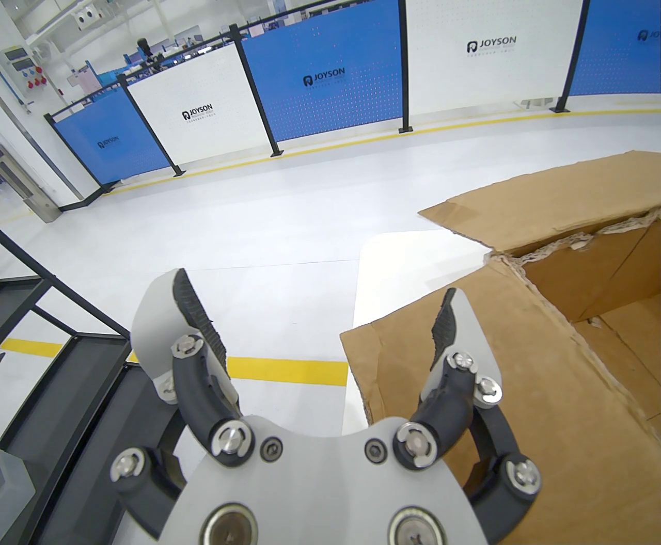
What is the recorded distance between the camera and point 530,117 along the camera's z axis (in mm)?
2162

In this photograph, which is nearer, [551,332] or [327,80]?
[551,332]

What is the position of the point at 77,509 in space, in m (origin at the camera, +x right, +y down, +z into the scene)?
(-0.830, 0.785, 0.715)

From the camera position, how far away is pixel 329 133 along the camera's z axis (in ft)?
8.900

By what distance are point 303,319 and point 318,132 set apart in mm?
2253

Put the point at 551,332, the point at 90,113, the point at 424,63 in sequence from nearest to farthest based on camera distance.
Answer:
the point at 551,332
the point at 424,63
the point at 90,113

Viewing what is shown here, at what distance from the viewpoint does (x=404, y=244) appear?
0.416 m

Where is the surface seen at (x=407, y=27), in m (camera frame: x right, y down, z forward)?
(0.712, -2.069, 1.891)

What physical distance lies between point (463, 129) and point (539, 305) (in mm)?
2808

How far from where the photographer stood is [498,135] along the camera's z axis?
6.623 feet

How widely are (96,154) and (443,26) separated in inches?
163.09

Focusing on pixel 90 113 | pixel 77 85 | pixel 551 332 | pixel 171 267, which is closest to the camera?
pixel 551 332

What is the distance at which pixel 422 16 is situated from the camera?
181.7 cm

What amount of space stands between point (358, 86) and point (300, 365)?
2.525 meters

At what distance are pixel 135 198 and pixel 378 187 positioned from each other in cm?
285.9

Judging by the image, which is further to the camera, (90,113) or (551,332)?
(90,113)

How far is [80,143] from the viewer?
2.955 m

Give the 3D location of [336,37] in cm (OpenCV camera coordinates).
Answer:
(13.5, -206.0, 200.2)

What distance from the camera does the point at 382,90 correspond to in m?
2.256

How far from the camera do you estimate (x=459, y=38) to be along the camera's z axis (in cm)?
188.8

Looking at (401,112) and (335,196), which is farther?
(401,112)

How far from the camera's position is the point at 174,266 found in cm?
170.5

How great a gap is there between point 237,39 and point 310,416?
296.5 cm
